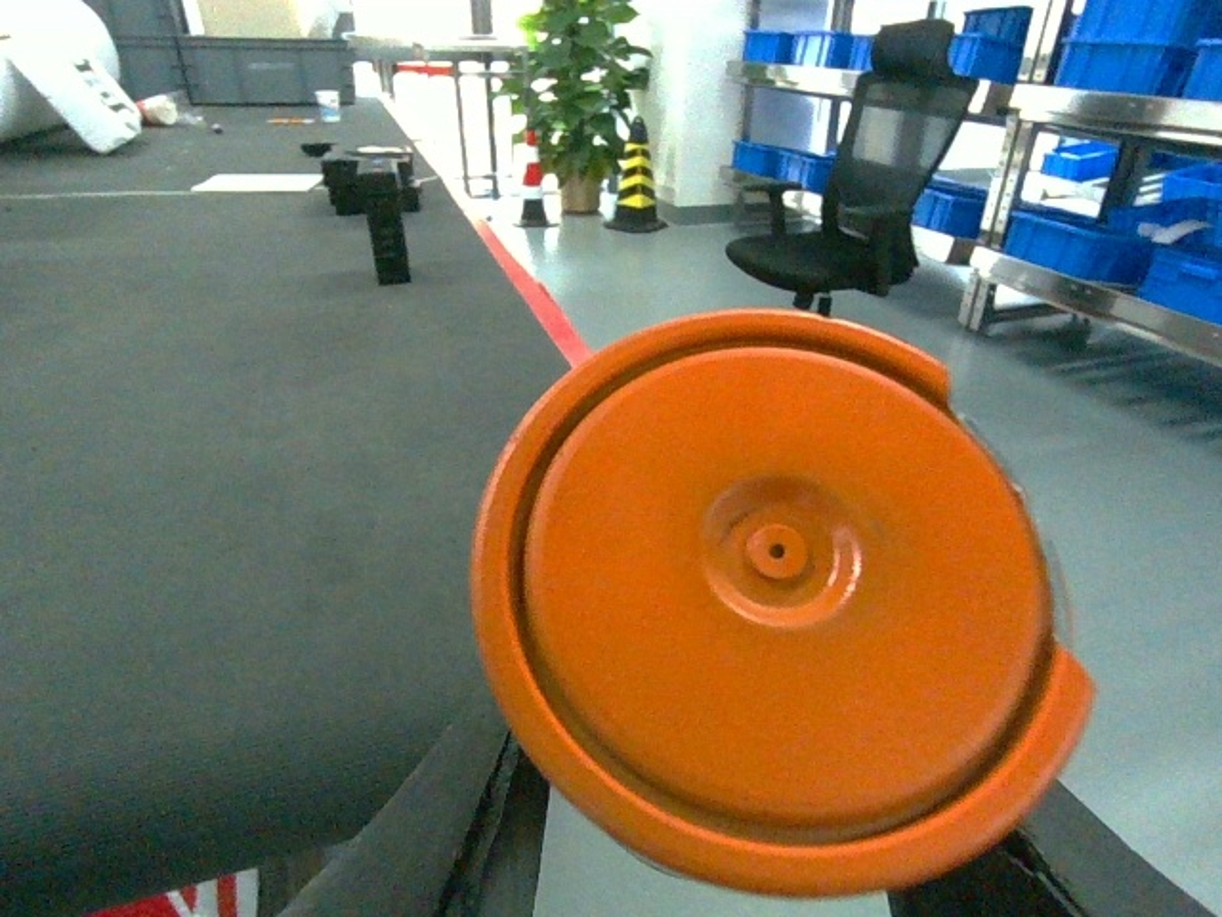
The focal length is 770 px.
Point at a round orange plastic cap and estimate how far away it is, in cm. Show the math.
Location: (770, 644)
Opposite edges: (520, 738), (1015, 490)
Apparent size = √((1015 - 520)² + (738 - 490)²) = 554 px
Physical size ≈ 4.7 cm
Depth = focal length × physical size / apparent size = 770 × 4.7 / 554 = 6.5 cm
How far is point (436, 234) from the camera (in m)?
1.151
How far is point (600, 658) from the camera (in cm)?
6.4
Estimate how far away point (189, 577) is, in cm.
45.1
